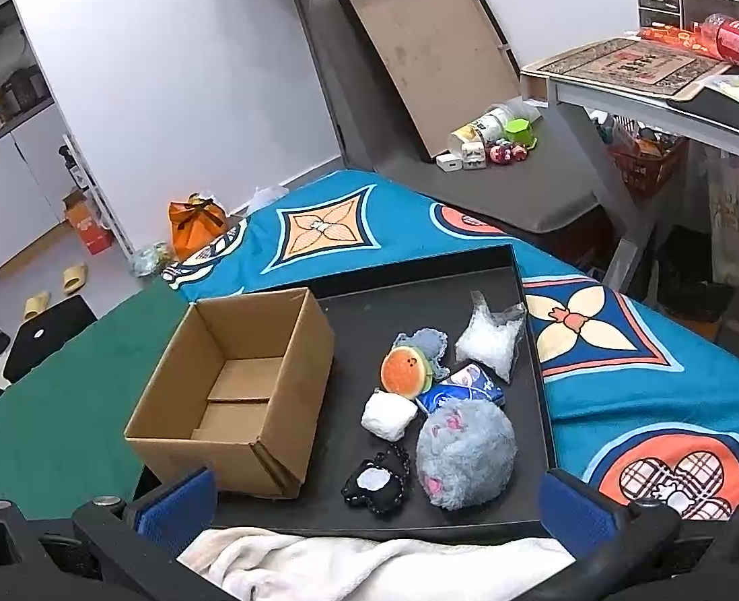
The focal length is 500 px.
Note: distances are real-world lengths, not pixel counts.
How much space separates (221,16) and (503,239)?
1.437 m

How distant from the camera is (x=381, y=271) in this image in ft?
2.106

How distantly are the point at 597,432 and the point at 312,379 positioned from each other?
284 millimetres

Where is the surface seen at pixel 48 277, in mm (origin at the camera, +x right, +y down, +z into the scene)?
(-1623, -155, 2172)

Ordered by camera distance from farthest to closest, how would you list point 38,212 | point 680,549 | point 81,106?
point 38,212
point 81,106
point 680,549

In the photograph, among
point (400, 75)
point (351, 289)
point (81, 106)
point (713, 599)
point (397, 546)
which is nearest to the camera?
point (713, 599)

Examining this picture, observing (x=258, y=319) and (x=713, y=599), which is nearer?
(x=713, y=599)

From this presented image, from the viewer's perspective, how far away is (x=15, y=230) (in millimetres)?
2351

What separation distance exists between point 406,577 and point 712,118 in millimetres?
479

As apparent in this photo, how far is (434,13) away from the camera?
98.5 cm

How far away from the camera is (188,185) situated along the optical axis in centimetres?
171.9

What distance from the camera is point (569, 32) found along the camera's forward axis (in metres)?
0.901

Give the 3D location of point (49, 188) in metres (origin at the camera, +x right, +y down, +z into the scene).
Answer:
(-1.805, -0.674, 2.381)

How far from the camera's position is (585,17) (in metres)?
0.843

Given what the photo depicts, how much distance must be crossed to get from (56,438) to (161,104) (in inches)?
51.46

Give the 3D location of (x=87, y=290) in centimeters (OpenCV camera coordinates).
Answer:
(-121.5, -6.9, 192.2)

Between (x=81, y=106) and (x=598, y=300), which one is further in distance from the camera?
(x=81, y=106)

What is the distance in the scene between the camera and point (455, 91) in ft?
3.320

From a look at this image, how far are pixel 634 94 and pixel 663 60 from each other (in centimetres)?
16.5

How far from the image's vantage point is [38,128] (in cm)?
219.6

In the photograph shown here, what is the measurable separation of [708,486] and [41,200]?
307.0 cm

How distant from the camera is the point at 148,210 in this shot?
5.484 ft

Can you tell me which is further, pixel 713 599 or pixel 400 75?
pixel 400 75
